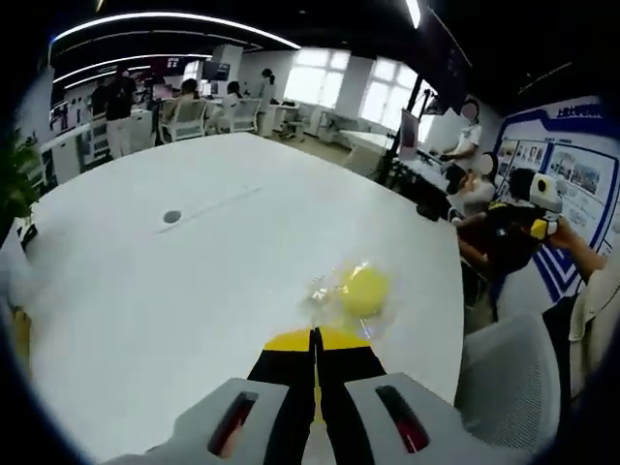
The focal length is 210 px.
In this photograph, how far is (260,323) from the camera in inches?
9.47

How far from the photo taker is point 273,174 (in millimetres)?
618

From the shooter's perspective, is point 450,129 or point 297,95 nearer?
point 450,129

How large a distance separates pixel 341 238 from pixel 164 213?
387 millimetres

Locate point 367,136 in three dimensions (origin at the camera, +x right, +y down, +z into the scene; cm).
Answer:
(69.6, -125.0, 239.4)

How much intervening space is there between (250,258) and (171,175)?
15.99 inches

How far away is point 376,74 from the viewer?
11.839 feet

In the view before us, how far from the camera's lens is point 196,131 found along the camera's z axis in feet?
6.916

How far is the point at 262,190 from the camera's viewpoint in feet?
1.711

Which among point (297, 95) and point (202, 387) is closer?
point (202, 387)

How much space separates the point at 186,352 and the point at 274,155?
0.754m

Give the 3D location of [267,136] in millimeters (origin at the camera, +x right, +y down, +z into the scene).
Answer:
(-996, -2082, 4016)

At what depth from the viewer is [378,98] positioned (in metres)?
3.884

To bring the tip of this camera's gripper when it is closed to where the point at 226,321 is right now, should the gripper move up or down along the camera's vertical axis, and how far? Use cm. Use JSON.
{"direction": "down", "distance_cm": 6.3}

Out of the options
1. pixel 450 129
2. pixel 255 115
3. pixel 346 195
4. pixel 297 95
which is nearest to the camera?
pixel 346 195

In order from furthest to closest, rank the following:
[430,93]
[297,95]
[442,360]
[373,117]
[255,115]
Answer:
[297,95]
[373,117]
[255,115]
[430,93]
[442,360]

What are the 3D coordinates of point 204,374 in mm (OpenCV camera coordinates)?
(-121, 158, 163)

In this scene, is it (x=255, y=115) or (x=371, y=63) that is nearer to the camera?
(x=255, y=115)

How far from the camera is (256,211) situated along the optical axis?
17.14 inches

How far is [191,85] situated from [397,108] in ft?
13.612

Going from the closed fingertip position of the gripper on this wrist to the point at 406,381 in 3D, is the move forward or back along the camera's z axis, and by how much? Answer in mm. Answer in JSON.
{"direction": "back", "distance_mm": 75}

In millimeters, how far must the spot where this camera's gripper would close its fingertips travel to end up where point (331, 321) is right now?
164

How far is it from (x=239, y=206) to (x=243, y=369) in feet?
1.112

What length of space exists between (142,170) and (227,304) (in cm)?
57.1

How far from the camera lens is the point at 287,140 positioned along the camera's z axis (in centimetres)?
422.6

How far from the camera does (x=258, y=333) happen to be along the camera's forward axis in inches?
8.94

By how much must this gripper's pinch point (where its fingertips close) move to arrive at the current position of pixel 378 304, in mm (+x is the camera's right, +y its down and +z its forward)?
(96, 54, 150)
